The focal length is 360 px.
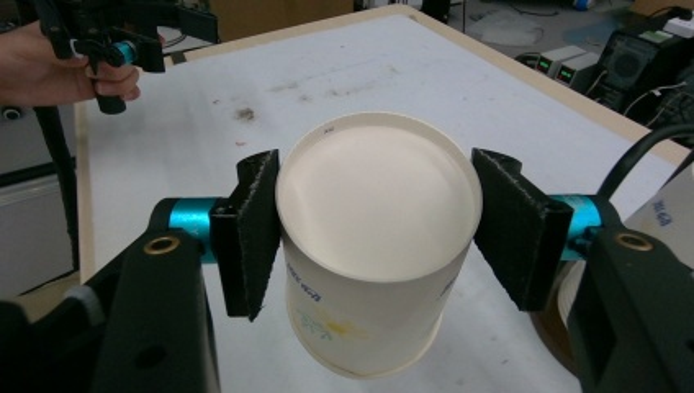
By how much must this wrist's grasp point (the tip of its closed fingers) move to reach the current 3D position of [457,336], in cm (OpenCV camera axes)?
(6.4, 8.6, 12.1)

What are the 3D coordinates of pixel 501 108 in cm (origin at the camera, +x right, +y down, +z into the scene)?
(18.3, -10.2, 41.8)

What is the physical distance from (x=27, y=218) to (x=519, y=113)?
1.463 metres

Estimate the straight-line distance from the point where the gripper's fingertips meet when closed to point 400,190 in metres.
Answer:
0.024

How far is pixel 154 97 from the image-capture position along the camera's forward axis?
450mm

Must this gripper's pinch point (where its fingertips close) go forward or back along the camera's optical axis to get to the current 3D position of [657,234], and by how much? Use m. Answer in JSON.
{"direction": "forward", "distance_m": 0.053}

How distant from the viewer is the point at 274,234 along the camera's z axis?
92 millimetres

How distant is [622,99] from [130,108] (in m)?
1.664

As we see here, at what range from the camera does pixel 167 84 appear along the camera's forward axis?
47.3cm

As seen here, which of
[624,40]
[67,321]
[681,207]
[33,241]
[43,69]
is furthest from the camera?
[624,40]

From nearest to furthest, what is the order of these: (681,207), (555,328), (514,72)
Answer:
(681,207), (555,328), (514,72)

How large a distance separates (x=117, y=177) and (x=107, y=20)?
141mm

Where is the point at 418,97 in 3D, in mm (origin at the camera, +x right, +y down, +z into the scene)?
(88, -121, 438)

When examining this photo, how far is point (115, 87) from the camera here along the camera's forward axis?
336mm

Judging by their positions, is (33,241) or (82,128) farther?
(33,241)

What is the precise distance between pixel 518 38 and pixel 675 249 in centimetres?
238.4

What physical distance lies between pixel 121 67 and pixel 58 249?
1036 millimetres

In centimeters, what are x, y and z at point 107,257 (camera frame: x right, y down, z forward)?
(-19.1, 5.0, 28.2)

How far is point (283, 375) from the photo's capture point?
0.718ft

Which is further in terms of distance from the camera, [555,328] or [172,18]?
[172,18]

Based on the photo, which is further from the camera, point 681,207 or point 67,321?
point 681,207

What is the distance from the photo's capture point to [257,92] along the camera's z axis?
0.452 m

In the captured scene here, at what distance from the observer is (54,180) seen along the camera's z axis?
50.17 inches

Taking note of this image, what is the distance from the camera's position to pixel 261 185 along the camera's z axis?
0.085 metres

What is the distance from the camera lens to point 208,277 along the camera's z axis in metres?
0.267

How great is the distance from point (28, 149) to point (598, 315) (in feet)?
6.127

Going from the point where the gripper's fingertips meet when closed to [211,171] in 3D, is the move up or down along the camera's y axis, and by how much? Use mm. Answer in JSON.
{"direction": "up", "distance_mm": 31}
